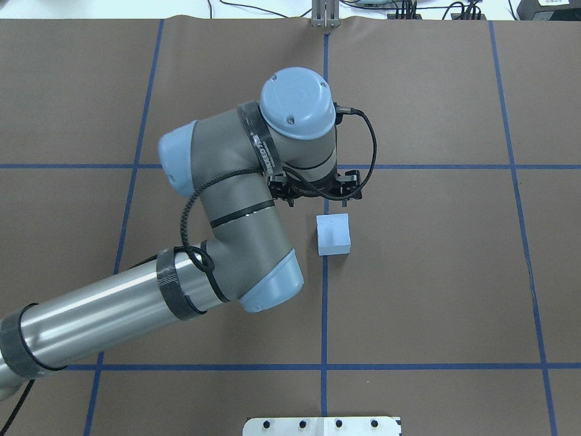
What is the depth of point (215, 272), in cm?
44.5
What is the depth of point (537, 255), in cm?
83.1
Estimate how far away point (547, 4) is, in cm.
112.7
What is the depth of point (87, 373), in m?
0.744
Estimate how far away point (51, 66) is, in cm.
97.9
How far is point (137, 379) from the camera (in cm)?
74.1
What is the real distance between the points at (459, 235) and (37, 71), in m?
1.013
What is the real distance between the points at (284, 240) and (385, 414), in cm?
42.4
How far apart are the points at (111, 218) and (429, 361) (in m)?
0.678
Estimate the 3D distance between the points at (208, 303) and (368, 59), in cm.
74.7
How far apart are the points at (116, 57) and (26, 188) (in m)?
0.357
